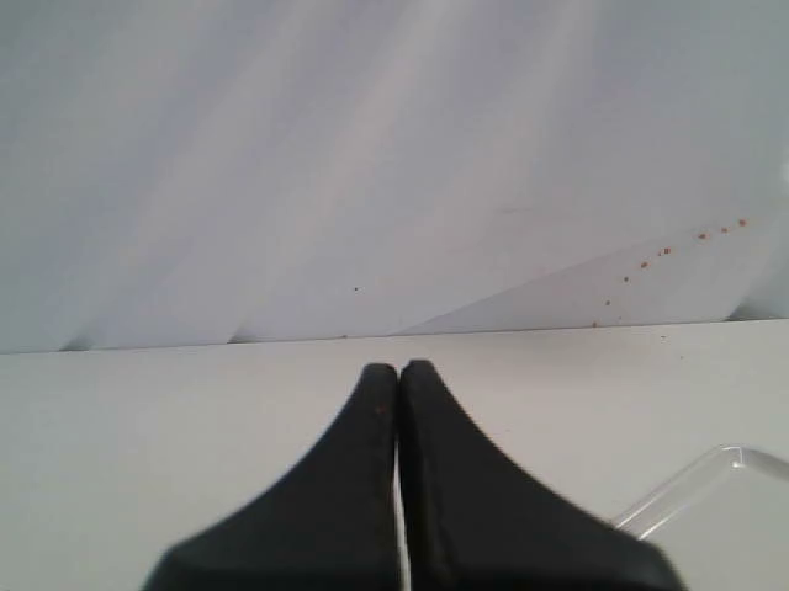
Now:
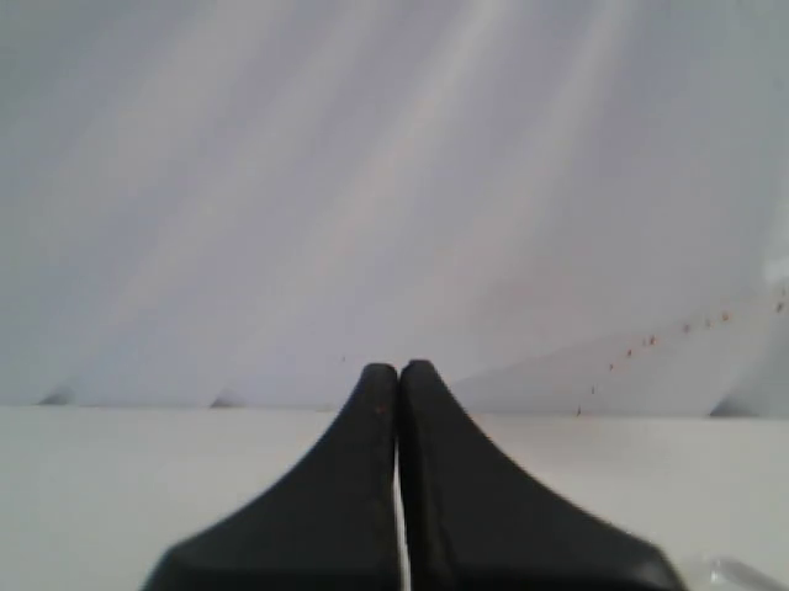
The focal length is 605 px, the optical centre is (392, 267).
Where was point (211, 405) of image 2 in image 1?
[228, 342]
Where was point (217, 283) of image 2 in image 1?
[222, 220]
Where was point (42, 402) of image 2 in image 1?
[63, 347]
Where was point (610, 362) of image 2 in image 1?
[624, 274]
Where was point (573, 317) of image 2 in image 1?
[585, 230]
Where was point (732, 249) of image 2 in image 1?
[749, 148]
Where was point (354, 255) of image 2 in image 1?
[357, 182]
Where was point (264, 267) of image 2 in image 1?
[267, 201]
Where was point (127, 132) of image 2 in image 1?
[113, 68]
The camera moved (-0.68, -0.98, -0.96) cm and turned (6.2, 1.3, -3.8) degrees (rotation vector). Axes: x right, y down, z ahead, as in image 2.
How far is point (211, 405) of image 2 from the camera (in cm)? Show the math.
Same point in image 1: (228, 342)
Lens distortion: small
Corrected for the turn = (228, 342) rotated by (-6.2, -1.3, 3.8) degrees = (203, 398)
Shift in x = 203 − 211 = -8 px, too small to triangulate
Depth by eye ≈ 73.4 cm
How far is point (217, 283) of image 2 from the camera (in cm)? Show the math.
Same point in image 1: (222, 220)
Lens distortion: small
Corrected for the turn = (222, 220) rotated by (-6.2, -1.3, 3.8) degrees = (209, 274)
Shift in y = 274 − 283 = -9 px, too small to triangulate
Depth by eye ≈ 68.3 cm
